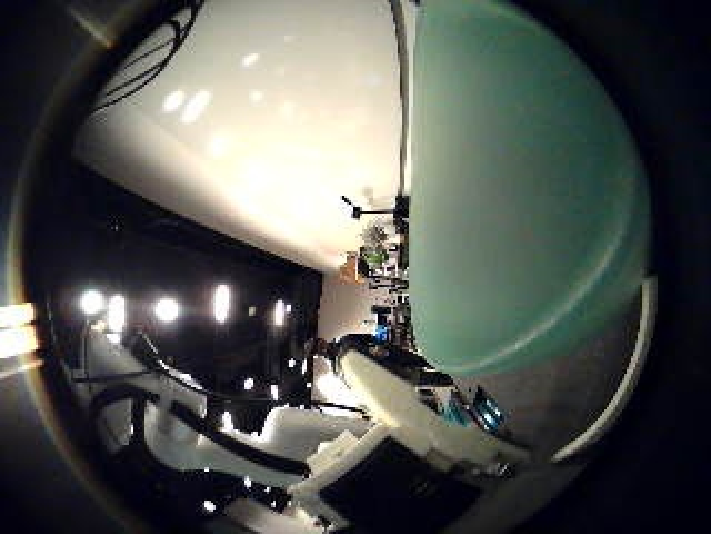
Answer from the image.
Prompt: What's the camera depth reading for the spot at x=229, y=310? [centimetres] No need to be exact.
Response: 282

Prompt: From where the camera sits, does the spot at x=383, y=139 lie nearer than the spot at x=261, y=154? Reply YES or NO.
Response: YES

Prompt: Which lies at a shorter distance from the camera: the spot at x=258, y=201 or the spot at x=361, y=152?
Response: spot at x=361, y=152

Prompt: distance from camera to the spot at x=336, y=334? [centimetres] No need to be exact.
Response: 533

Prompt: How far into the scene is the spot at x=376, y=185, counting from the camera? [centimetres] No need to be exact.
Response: 118

